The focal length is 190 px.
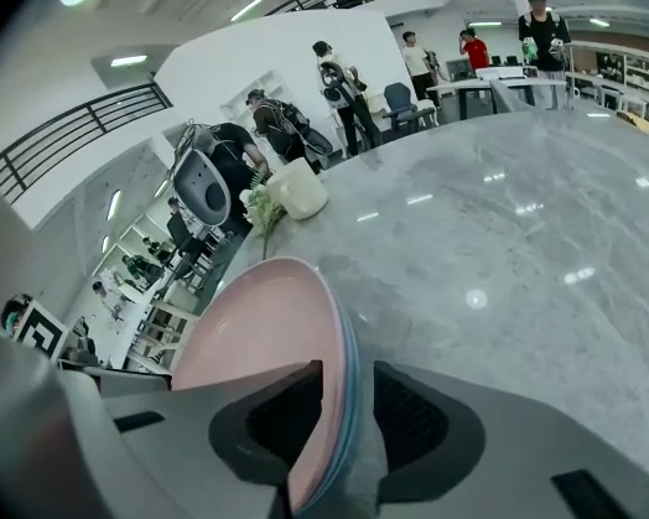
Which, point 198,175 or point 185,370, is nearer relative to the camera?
point 185,370

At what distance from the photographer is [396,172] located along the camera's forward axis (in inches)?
12.18

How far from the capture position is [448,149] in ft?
0.93

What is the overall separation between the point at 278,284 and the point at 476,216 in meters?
0.23

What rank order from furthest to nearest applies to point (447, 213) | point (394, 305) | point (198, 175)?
point (198, 175) > point (447, 213) > point (394, 305)

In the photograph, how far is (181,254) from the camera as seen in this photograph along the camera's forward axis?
2.08 m

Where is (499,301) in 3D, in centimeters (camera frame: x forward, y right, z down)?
(10.6, 13.4, 3.1)

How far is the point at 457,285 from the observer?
0.13m

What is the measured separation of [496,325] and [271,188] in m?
0.37

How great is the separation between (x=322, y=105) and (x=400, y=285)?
11.963 ft

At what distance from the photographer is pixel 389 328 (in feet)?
0.47

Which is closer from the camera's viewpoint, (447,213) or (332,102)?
(447,213)

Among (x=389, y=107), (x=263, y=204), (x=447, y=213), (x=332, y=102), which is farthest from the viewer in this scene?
(x=389, y=107)

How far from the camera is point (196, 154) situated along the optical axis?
84.9cm

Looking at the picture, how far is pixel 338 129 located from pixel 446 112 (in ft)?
6.85

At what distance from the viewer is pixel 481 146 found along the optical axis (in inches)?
9.52

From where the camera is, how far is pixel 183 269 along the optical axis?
7.194 feet

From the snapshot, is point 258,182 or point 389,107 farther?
point 389,107

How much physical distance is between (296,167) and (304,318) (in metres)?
0.26

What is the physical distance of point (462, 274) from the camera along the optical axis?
0.451 ft

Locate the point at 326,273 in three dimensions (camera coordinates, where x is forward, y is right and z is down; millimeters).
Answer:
(231, 2, 17)

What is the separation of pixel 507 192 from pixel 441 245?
0.401 feet

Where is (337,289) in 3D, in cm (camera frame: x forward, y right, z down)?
(20.4, 1.4, 3.3)
